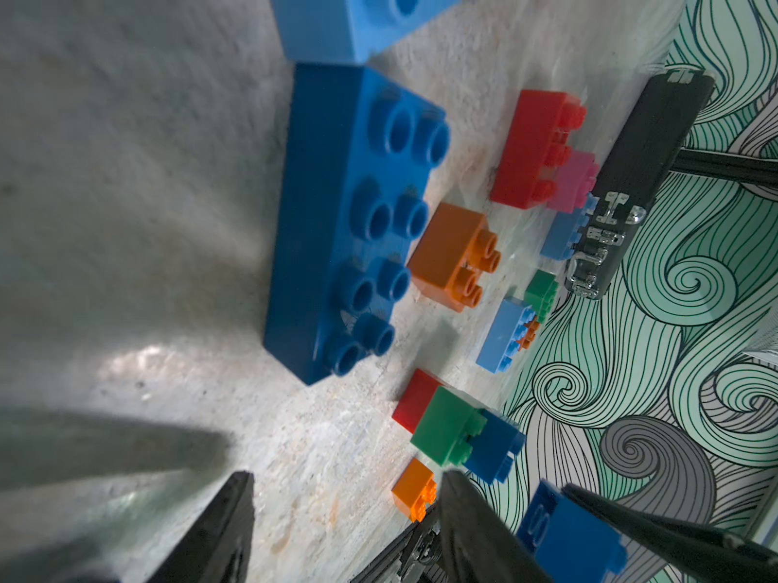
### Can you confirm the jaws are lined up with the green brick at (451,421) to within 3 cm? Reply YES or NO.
NO

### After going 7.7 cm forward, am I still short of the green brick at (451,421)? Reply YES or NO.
NO

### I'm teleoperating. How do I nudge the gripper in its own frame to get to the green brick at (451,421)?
5.4 cm right, 4.1 cm down and 6.1 cm forward

